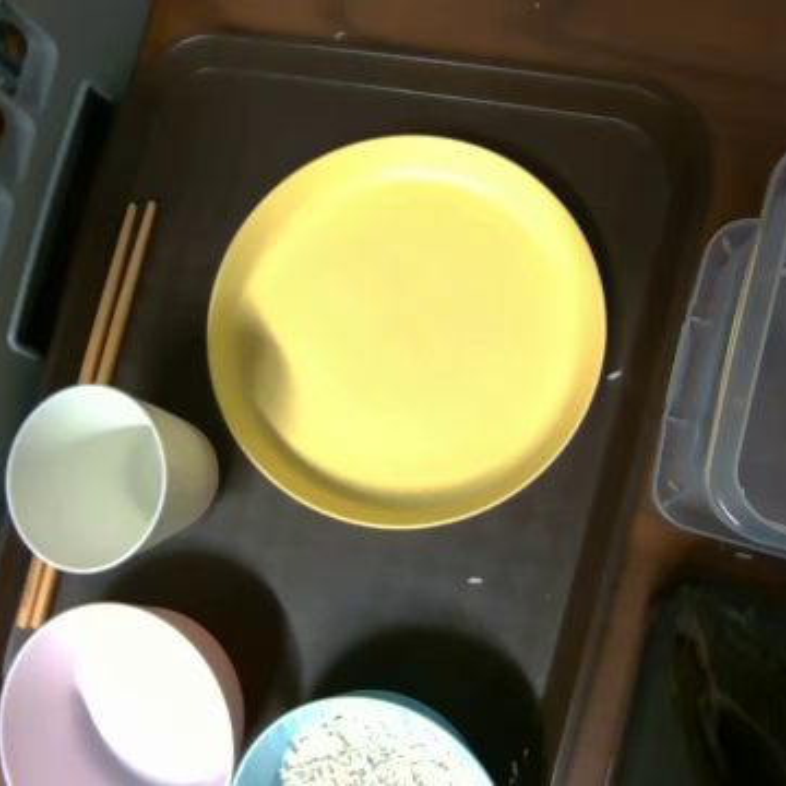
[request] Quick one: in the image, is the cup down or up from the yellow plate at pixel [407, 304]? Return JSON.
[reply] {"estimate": "down"}
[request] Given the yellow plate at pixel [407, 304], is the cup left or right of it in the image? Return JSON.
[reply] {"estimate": "left"}
